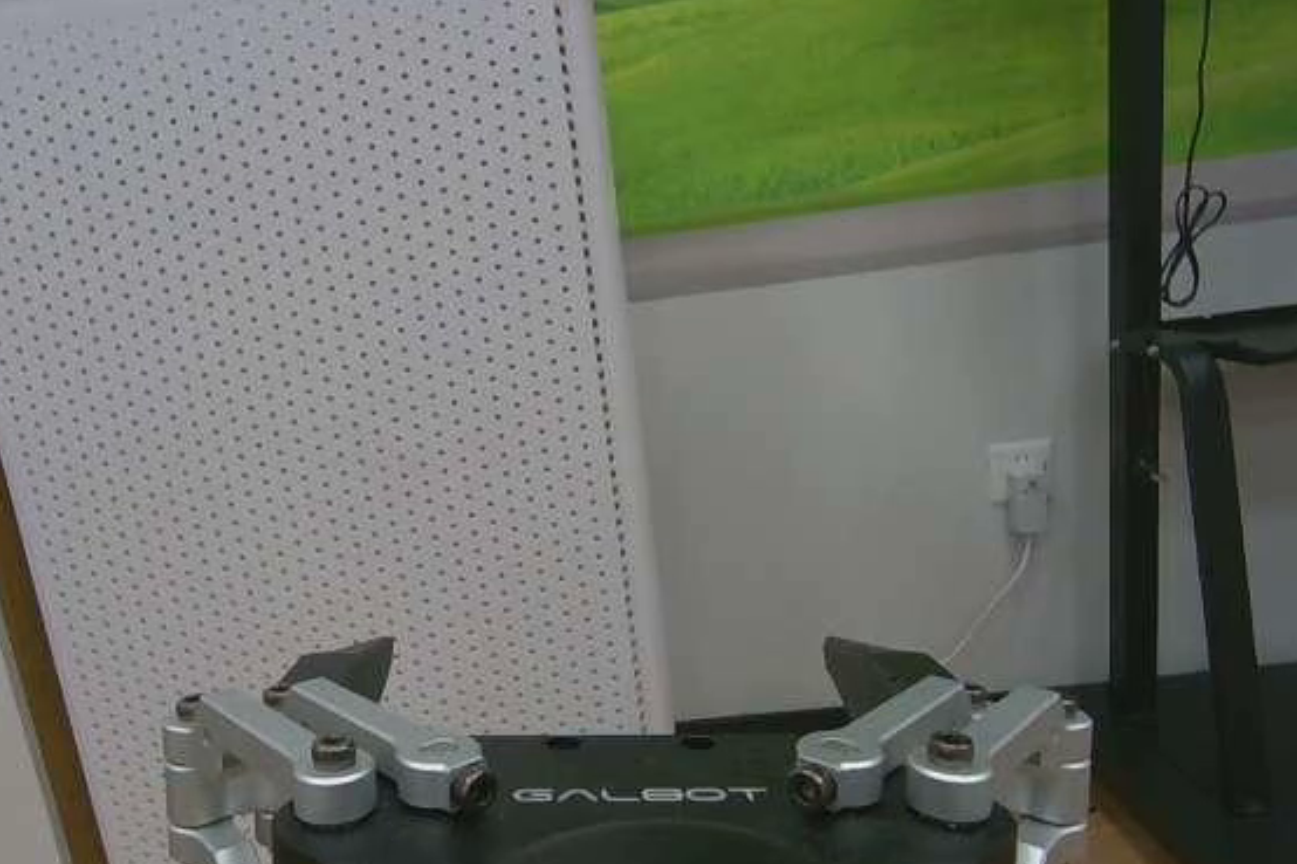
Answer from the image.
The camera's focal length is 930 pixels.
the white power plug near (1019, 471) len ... 12.8cm
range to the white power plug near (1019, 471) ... 125.1cm
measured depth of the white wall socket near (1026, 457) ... 125.3cm
